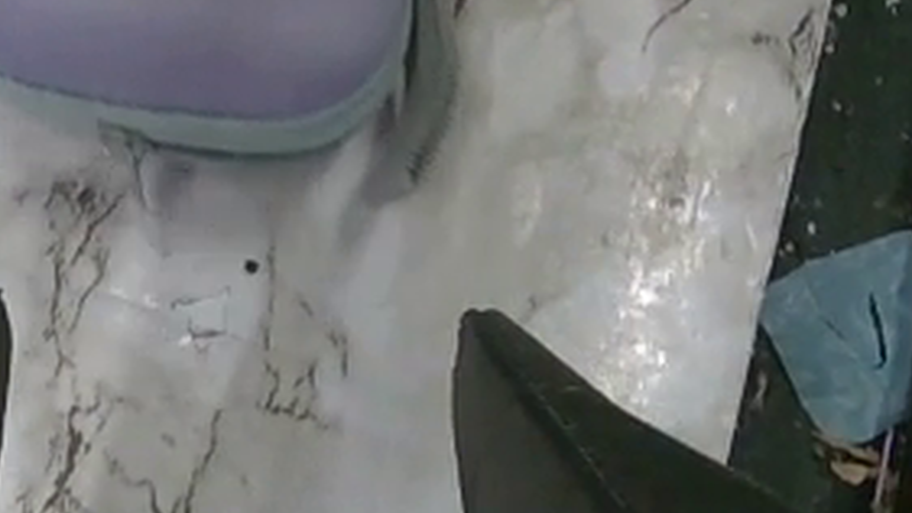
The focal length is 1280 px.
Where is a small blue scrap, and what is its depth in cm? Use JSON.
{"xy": [848, 332], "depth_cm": 21.2}
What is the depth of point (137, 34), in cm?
17.0
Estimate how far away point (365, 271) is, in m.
0.211
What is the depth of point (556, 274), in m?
0.211
